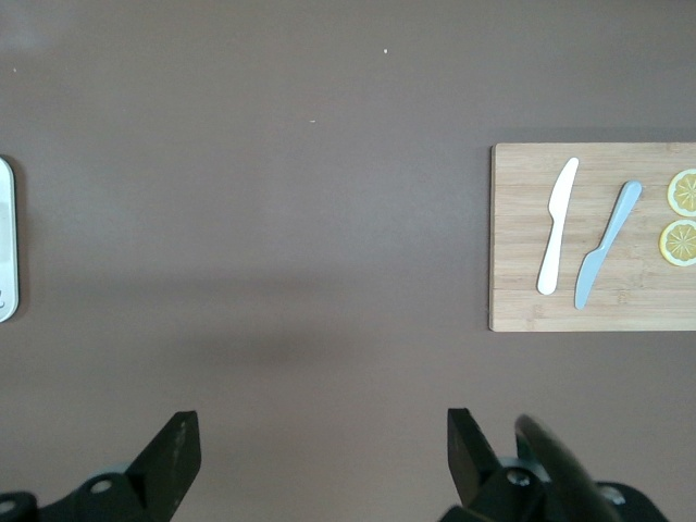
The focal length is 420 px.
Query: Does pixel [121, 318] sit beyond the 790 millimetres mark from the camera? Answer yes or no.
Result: No
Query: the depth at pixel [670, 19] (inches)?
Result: 20.5 inches
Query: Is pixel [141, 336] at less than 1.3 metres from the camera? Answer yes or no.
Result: Yes
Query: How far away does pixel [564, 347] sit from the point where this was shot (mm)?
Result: 547 millimetres
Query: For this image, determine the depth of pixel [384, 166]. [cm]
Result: 53.4 centimetres
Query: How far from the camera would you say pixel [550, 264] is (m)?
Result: 0.526 metres
